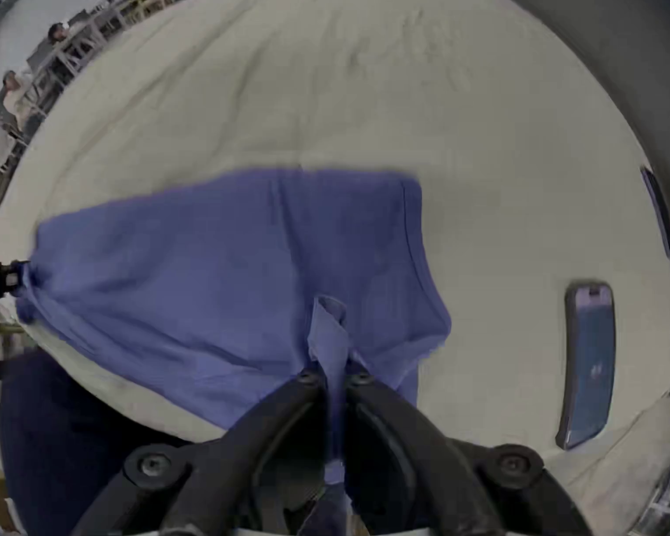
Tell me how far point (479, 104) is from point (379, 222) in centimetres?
21.8

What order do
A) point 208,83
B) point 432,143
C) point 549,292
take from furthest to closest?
point 208,83 > point 432,143 > point 549,292

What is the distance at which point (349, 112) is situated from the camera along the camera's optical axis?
0.213 metres

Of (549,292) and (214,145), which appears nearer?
(549,292)

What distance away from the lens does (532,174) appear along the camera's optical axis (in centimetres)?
18.6

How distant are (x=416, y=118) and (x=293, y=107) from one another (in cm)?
12.5

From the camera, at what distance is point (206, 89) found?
0.248 meters

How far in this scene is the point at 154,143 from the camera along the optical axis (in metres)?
0.230

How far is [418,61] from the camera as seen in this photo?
0.771 ft

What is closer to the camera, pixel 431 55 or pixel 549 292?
pixel 549 292

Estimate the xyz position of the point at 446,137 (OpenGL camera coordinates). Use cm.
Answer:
(10.6, 12.3, -20.0)

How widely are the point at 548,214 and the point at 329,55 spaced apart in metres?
0.314

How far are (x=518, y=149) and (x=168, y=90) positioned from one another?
0.478m

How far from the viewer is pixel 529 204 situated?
7.04 inches

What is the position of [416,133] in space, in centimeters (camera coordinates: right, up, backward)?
(7.7, 12.4, -20.3)

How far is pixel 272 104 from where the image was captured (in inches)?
8.85

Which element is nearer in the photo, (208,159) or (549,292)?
(549,292)

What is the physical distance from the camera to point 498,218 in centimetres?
17.8

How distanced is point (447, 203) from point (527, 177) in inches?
4.06

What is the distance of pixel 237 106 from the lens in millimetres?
230

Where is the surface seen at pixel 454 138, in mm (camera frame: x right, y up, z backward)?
(115, 123, -200)

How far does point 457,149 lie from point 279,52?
27.6 cm

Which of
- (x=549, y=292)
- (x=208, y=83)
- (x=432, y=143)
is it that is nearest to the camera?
(x=549, y=292)
